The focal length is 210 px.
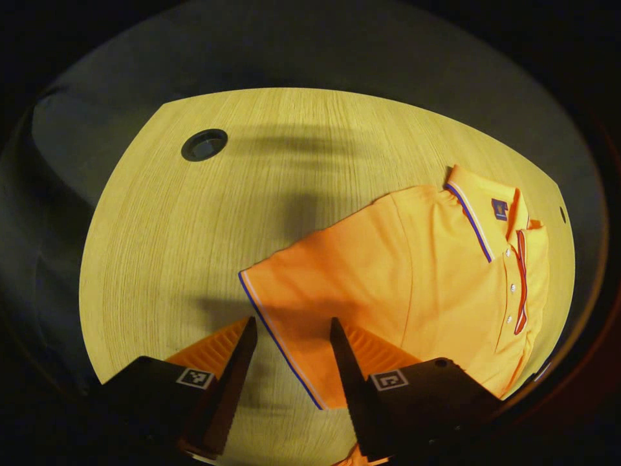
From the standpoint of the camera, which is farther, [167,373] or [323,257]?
[323,257]

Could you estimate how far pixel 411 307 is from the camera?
15.2 cm

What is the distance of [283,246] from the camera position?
16.5 centimetres

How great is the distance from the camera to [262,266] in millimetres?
158

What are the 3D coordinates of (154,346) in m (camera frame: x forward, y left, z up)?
(0.124, 0.144, -0.121)

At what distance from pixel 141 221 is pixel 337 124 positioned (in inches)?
9.86

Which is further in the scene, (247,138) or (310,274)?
(247,138)

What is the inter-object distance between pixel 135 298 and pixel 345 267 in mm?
201

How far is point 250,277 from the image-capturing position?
15.5cm

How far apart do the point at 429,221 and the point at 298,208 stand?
0.400 ft

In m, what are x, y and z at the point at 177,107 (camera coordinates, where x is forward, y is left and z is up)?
(0.220, 0.204, 0.231)

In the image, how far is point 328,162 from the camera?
192 millimetres

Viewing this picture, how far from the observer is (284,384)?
0.416 feet

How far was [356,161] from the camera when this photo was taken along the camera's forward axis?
195mm

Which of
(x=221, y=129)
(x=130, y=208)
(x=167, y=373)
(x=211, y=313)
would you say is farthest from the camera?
(x=221, y=129)

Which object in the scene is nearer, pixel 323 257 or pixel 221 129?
pixel 323 257

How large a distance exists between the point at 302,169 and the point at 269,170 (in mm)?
31

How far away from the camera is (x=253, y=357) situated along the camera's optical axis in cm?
13.4

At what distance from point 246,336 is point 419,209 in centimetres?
18.7

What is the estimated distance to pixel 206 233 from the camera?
163 mm

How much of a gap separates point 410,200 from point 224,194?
0.573 ft

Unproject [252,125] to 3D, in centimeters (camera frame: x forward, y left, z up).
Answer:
(20.5, 6.5, 14.3)

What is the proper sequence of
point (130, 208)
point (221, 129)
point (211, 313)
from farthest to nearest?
point (221, 129), point (130, 208), point (211, 313)
